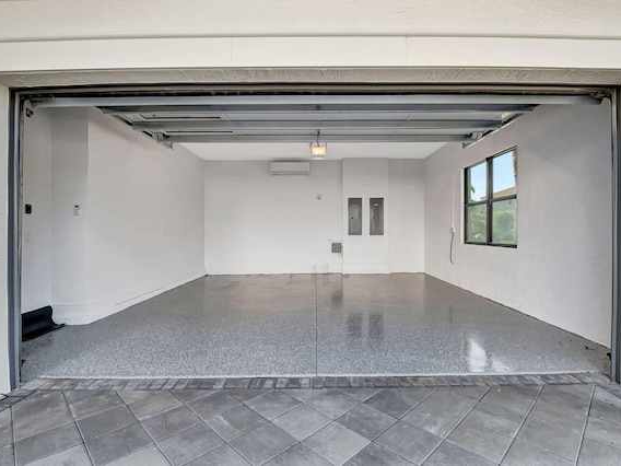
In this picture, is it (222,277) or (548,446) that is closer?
(548,446)

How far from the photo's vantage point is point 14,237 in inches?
84.3

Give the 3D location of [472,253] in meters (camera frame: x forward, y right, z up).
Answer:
(4.86, 2.90, -0.36)

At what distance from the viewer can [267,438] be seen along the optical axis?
1.54 m

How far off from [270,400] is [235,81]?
88.9 inches

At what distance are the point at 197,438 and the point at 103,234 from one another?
326 cm

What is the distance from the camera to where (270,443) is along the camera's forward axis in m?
1.49

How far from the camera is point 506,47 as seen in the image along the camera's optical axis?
5.94 ft

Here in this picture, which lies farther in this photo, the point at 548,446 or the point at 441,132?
the point at 441,132

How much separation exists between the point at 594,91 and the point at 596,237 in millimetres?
1426

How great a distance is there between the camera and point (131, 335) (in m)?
3.13

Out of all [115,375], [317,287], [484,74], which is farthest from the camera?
[317,287]

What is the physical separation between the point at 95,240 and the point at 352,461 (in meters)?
3.88

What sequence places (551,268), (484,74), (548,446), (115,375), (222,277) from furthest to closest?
(222,277) → (551,268) → (115,375) → (484,74) → (548,446)

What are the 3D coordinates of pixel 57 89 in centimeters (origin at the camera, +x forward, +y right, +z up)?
(223, -197, 112)

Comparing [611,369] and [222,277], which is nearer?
[611,369]

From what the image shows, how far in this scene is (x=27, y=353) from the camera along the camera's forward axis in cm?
268

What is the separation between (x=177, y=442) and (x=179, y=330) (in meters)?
1.91

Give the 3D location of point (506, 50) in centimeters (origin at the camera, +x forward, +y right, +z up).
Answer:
(181, 131, 121)

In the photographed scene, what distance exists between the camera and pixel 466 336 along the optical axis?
9.59ft

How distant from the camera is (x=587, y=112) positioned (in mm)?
2753

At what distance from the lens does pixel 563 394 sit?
1.88 meters

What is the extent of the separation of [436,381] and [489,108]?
286 centimetres
